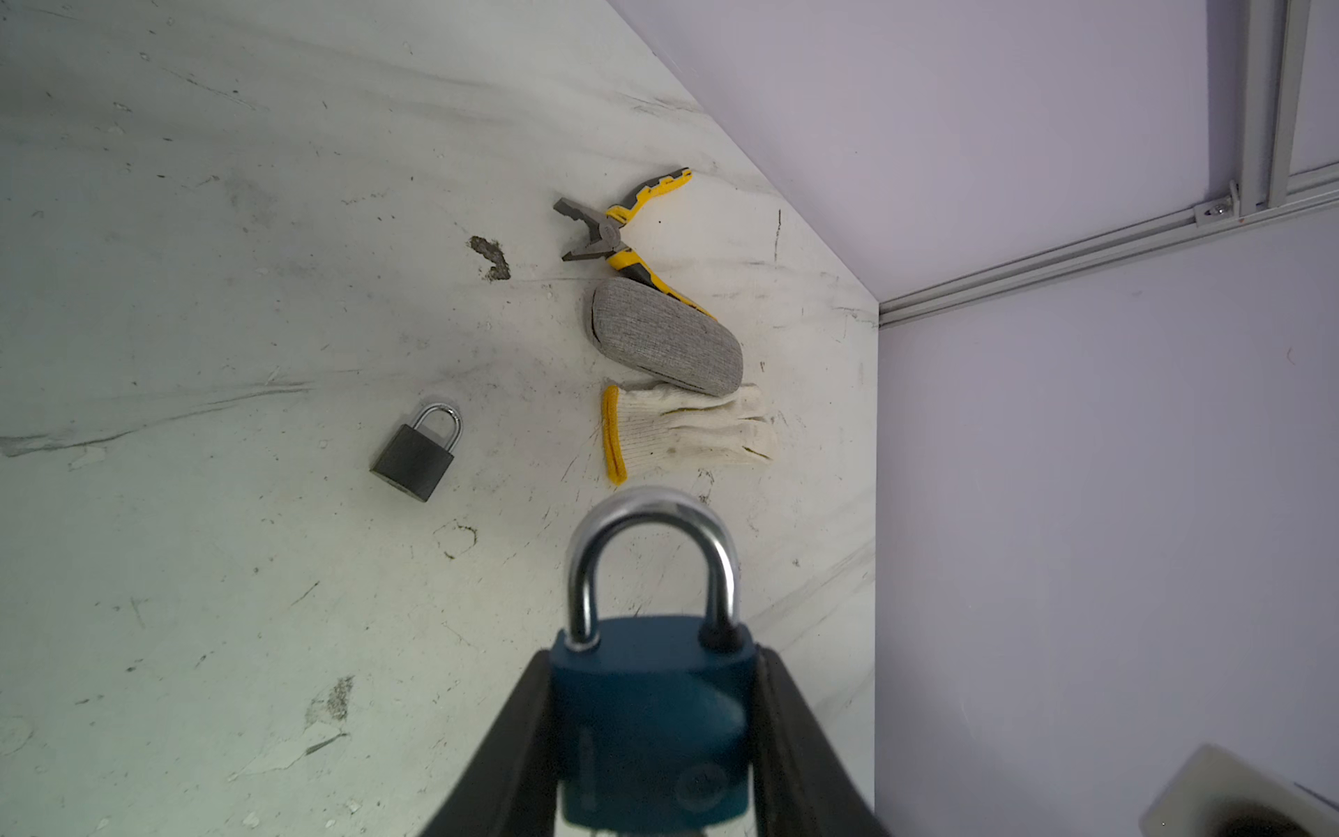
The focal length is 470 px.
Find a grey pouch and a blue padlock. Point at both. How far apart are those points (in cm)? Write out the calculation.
Grey pouch: pixel (662, 338), depth ≈ 36.1 cm
Blue padlock: pixel (653, 678), depth ≈ 8.0 cm
Gap across the image ≈ 9.5 cm
Depth gap = 36.1 − 8.0 = 28.1 cm
Distance = √(gap across the image² + depth gap²) = √(9.5² + 28.1²) = 29.7 cm
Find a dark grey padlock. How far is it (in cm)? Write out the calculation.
Pixel: (411, 463)
Opposite edges: (397, 487), (449, 405)
Apparent size = √((449 − 397)² + (487 − 405)²) = 97 px
Real size ≈ 5.3 cm
Depth = focal length × real size ÷ apparent size = 470 × 5.3 ÷ 97 = 25.7 cm
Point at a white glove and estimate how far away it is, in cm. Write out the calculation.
Pixel: (671, 428)
Opposite edges: (682, 388), (694, 469)
Apparent size = √((694 − 682)² + (469 − 388)²) = 82 px
Real size ≈ 6.8 cm
Depth = focal length × real size ÷ apparent size = 470 × 6.8 ÷ 82 = 39.0 cm
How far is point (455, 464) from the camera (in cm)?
28.2
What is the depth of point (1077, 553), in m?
0.535
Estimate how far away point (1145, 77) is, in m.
0.425
